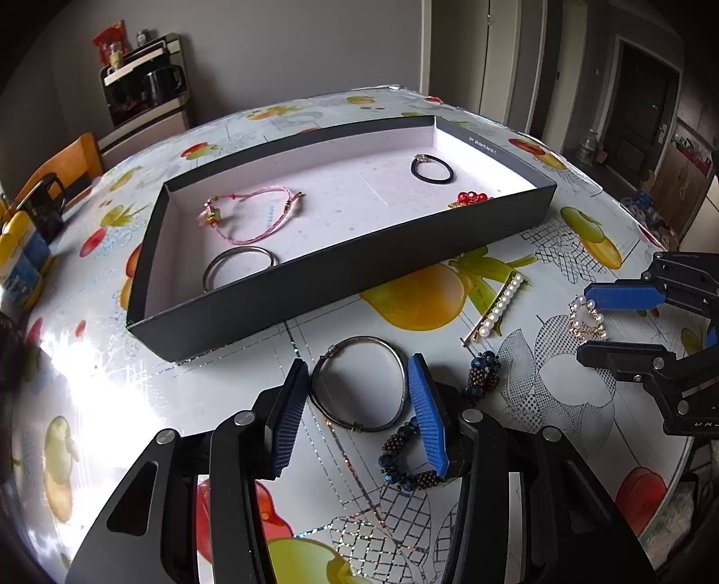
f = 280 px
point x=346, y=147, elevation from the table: 1.6 cm
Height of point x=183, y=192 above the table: 2.4 cm
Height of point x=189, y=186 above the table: 2.7 cm
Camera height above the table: 12.4 cm
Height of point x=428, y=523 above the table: 0.0 cm
